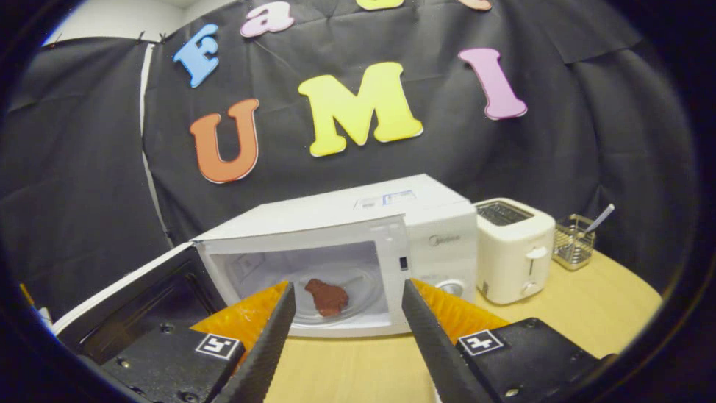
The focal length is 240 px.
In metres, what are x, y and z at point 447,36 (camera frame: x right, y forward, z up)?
(0.339, 0.596, 0.656)

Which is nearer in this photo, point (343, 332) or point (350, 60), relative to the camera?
point (343, 332)

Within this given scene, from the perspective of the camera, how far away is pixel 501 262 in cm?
33.0

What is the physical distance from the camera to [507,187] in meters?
0.672

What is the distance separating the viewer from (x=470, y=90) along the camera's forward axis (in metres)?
0.625

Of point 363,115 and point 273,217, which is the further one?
point 363,115

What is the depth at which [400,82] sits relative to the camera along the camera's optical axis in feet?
2.176

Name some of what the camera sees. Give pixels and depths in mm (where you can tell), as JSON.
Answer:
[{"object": "toaster", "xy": [516, 249], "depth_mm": 307}, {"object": "wooden table", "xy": [364, 379]}, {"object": "food", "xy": [327, 295]}, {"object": "microwave oven", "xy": [349, 253]}]

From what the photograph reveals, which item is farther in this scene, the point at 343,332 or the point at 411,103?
the point at 411,103

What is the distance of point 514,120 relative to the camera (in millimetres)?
620

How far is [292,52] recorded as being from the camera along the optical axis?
0.668m

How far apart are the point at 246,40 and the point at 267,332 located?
42.03 inches

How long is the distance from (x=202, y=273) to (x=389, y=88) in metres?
0.744

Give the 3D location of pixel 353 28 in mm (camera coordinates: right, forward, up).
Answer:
(1, 635, 710)

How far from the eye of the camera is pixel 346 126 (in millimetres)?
703

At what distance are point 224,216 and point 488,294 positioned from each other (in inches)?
33.49

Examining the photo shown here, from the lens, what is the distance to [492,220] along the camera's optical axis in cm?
39.8

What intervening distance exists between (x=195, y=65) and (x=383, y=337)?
4.073 ft
